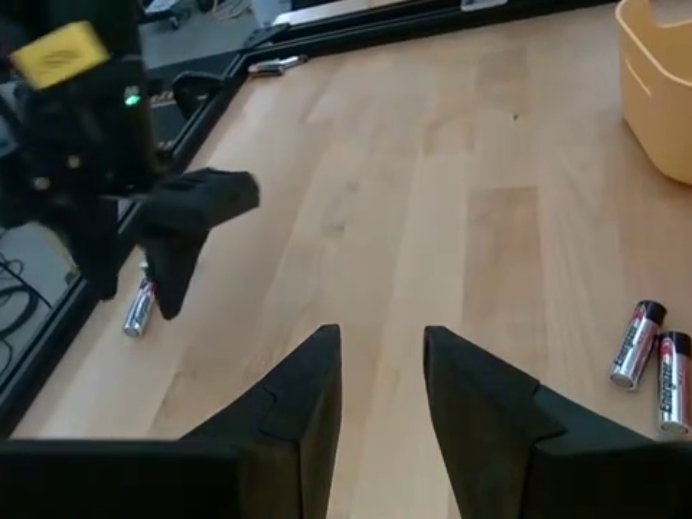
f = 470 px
Q1. How far away does the spot at pixel <185, 55> sit from the point where this was shot (m)?
A1. Looks like 3.353 m.

Q2. What depth would a depth sensor at the camera report for the spot at pixel <590, 72> (m)?
A2. Roughly 0.415 m from the viewpoint.

Q3. Could you estimate how far the spot at pixel <565, 267> is from the camera (m)?
A3. Around 0.286 m.

Q4. how far is the spot at pixel <185, 55> from the spot at pixel <590, 72> in real life
In m, please.
A4. Straight line: 3.492 m.

Q5. Is the camera closer to the spot at pixel <688, 411> than to the spot at pixel <232, 33>?
A5. Yes

Q6. Say which is nearer to the lens: the spot at pixel <118, 356> or the spot at pixel <460, 436>.
A6. The closer one is the spot at pixel <460, 436>.

Q7. Tell me how far it is between the spot at pixel <232, 33> and the spot at pixel <688, 411>. In m, please.
A7. Roughly 3.742 m.

